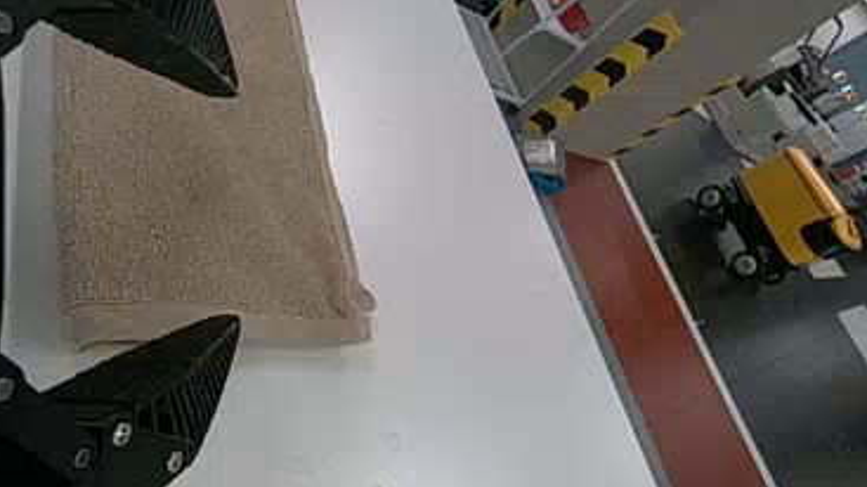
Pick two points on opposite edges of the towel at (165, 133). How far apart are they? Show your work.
Real size ~ 16.1 cm
Edges: (54, 135), (321, 131)
Size in the image = sqrt((321 - 54)**2 + (135 - 131)**2) = 267 px
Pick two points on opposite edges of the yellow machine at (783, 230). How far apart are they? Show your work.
Real size ~ 69.7 cm
Edges: (755, 169), (800, 265)
Size in the image = sqrt((800 - 755)**2 + (265 - 169)**2) = 106 px
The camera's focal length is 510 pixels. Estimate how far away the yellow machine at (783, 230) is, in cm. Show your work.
Depth = focal length * real size / size in the image = 510 * 69.7 / 106 = 335.3 cm
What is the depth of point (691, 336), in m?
2.600
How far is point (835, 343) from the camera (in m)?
4.478
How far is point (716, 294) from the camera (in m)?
3.162
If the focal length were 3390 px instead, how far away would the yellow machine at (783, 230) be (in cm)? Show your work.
Depth = focal length * real size / size in the image = 3390 * 69.7 / 106 = 2229.1 cm
